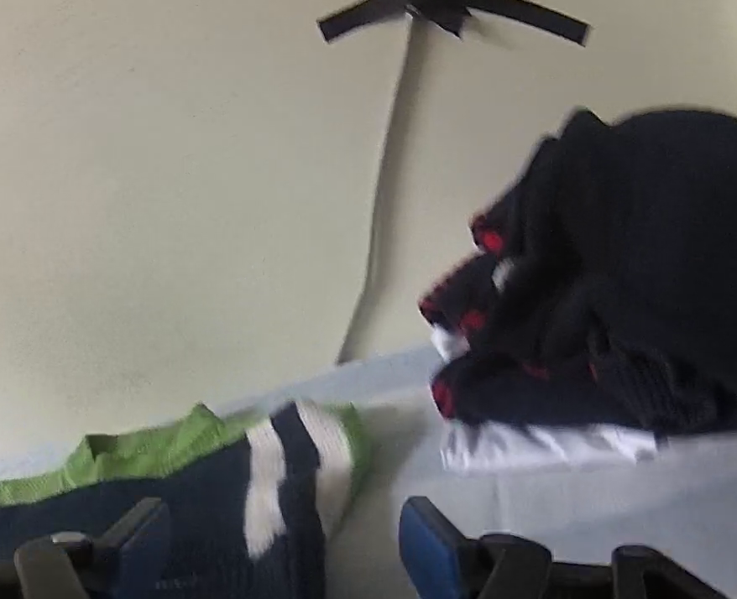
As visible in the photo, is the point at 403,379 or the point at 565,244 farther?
the point at 403,379

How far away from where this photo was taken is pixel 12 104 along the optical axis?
0.451 metres

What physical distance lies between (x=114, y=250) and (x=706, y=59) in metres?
0.517

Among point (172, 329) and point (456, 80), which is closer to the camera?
point (456, 80)

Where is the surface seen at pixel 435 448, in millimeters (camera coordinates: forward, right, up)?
(342, 38, -82)

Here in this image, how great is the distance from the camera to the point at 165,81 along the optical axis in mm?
447

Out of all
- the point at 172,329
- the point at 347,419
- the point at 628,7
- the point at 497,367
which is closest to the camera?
the point at 497,367

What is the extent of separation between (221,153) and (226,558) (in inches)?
12.16

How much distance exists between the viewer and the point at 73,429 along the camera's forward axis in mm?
566

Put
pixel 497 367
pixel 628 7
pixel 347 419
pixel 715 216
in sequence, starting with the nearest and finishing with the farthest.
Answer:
pixel 715 216 → pixel 497 367 → pixel 347 419 → pixel 628 7

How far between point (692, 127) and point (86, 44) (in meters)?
0.435

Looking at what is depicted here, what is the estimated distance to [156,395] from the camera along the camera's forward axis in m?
0.546

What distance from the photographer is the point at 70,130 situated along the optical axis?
0.460 meters

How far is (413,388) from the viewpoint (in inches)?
16.75

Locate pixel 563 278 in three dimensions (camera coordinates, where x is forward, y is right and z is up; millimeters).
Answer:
(328, 106, 13)

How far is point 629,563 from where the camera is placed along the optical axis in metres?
0.083

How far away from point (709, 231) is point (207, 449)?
0.343 m

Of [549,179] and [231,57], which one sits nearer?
[549,179]

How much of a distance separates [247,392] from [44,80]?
1.067 ft

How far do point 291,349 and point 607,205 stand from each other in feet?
0.970

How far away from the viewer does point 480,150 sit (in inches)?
18.10

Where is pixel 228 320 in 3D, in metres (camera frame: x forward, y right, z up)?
(0.517, -0.117, -0.017)

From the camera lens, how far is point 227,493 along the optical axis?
0.329 m
